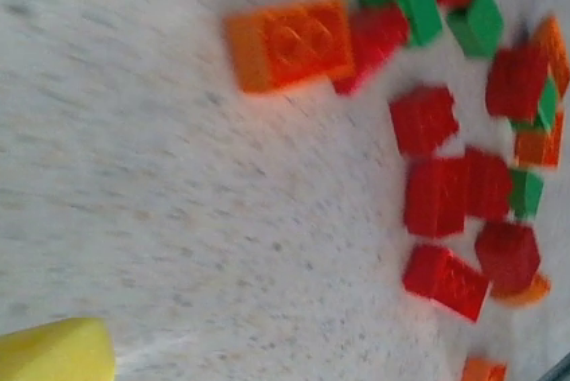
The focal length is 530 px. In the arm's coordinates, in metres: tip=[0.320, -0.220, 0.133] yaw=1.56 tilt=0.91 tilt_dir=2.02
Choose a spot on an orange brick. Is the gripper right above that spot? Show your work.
Orange brick: pixel (291, 42)
Spot straight below the gripper: (81, 230)
Gap right in the image: about 0.074 m
Gap up in the image: about 0.066 m
Image right, in the arm's axes = (cos(yaw), sin(yaw)) = (cos(1.56), sin(1.56)) = (0.011, 1.000)
Image up, in the arm's axes = (-sin(yaw), cos(yaw)) = (-1.000, 0.011)
Move = gap right * image right + gap up * image up = 0.074 * (0.011, 1.000) + 0.066 * (-1.000, 0.011) = (-0.065, 0.075) m
New position = tip + move = (0.320, -0.220) + (-0.065, 0.075) = (0.255, -0.145) m
Length of the move = sqrt((-0.065)^2 + 0.075^2) = 0.099 m
Lined up (within 0.02 m)? 0.099 >= 0.02, so no
